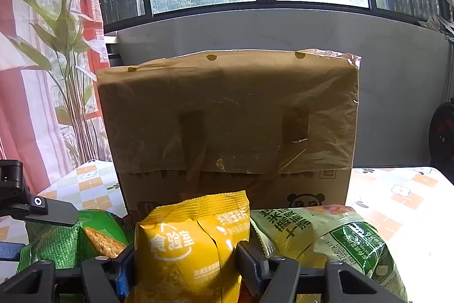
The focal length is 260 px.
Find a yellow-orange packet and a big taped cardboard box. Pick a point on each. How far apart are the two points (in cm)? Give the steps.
Yellow-orange packet: pixel (186, 242), depth ≈ 10.5 cm
Big taped cardboard box: pixel (265, 124), depth ≈ 25.4 cm
Gap across the image ≈ 11.5 cm
Depth gap = 25.4 - 10.5 = 14.9 cm
Distance = sqrt(gap across the image^2 + depth gap^2) = sqrt(11.5^2 + 14.9^2) = 18.8 cm
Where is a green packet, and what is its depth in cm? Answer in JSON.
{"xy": [318, 235], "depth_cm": 17.3}
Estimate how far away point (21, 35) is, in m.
0.47
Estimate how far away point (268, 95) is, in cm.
23.8
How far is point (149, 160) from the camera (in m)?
0.31
